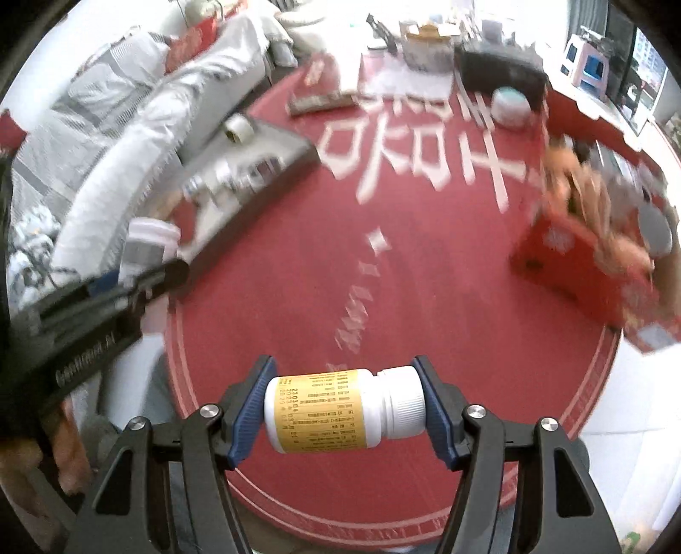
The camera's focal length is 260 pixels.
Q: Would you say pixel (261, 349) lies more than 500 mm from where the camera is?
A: No.
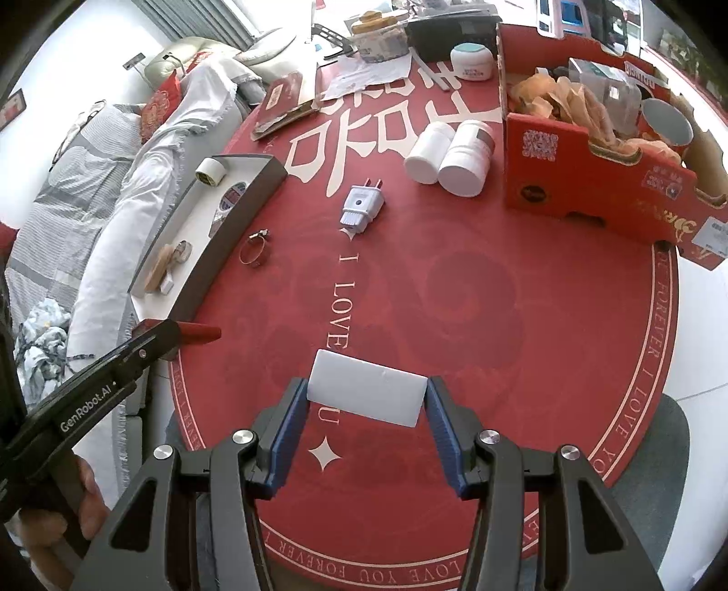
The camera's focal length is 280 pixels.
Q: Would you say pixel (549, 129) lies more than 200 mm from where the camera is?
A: No.
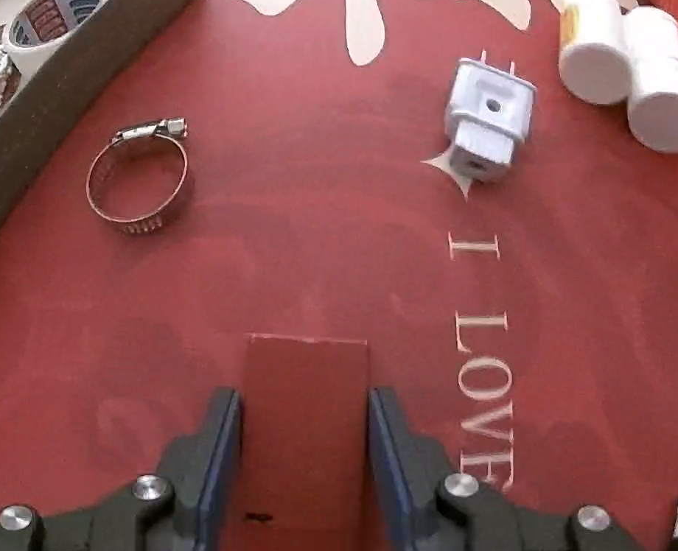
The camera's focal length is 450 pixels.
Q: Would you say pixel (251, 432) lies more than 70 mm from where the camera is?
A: Yes.
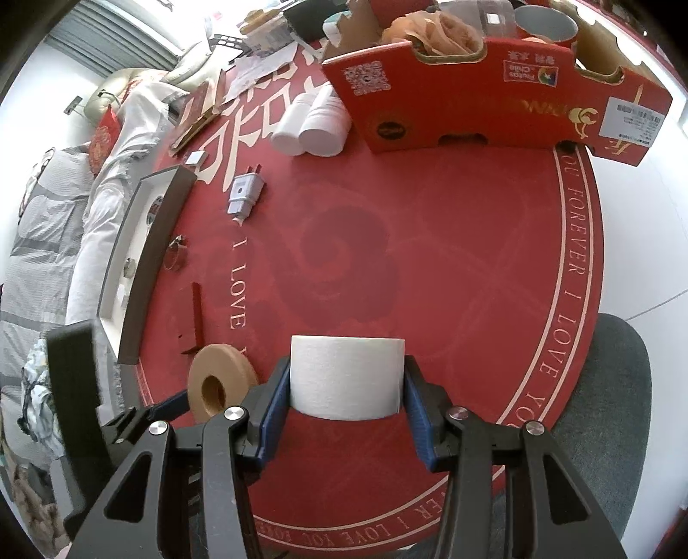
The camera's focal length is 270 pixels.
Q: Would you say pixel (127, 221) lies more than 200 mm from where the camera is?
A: Yes.
